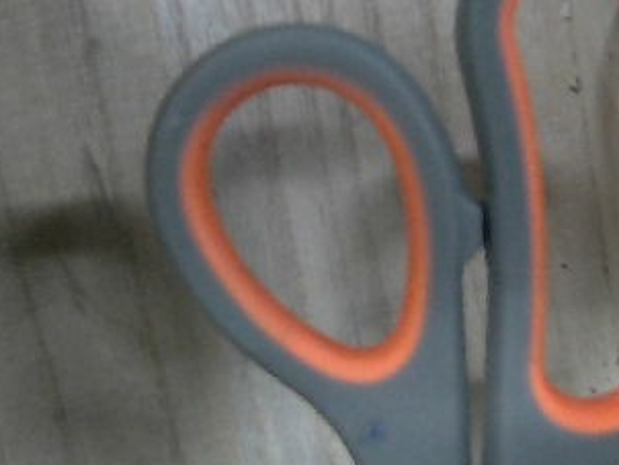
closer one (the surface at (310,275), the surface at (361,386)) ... surface at (361,386)
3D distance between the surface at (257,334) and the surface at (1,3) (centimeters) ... 9.3
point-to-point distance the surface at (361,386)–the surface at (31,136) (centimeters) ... 9.1
